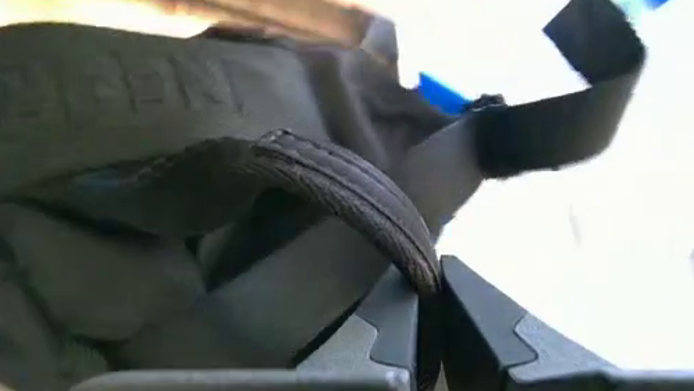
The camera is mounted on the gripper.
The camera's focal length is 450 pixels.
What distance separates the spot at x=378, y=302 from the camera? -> About 7.8 centimeters.
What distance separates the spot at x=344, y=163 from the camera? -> About 9.2 centimeters.
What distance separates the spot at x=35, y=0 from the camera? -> About 42.4 centimeters.
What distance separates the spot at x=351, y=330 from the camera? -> About 6.9 centimeters.
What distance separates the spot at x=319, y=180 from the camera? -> About 8.7 centimeters.
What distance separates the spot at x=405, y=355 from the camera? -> About 6.1 centimeters.
